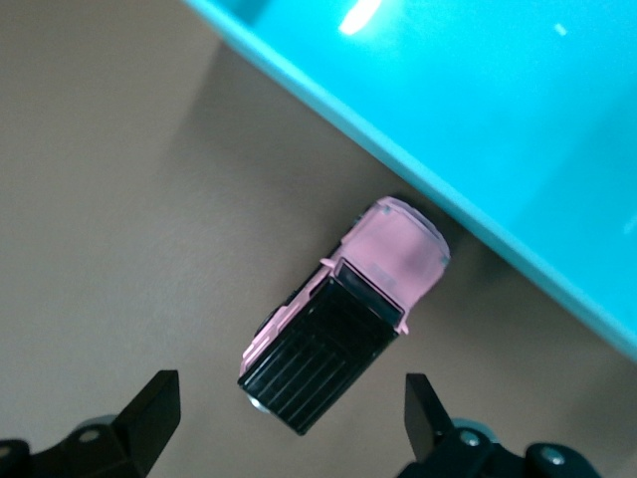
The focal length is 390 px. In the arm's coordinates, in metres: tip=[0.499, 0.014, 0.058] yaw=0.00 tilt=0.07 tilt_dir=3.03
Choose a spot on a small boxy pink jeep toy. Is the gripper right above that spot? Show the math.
Small boxy pink jeep toy: pixel (343, 323)
Spot straight below the gripper: (299, 365)
Gap right in the image ≈ 0.021 m
Gap up in the image ≈ 0.020 m
Image right, in the arm's axes = (cos(yaw), sin(yaw)) = (cos(0.00), sin(0.00)) = (1.000, 0.000)
Image up, in the arm's axes = (-sin(yaw), cos(yaw)) = (0.000, 1.000)
Move = gap right * image right + gap up * image up = 0.021 * (1.000, 0.000) + 0.020 * (0.000, 1.000) = (0.021, 0.020) m
New position = tip + move = (0.499, 0.014) + (0.021, 0.020) = (0.520, 0.034) m
Distance to move = sqrt(0.021^2 + 0.020^2) = 0.029 m
Lined up (within 0.02 m)? 0.029 >= 0.02, so no
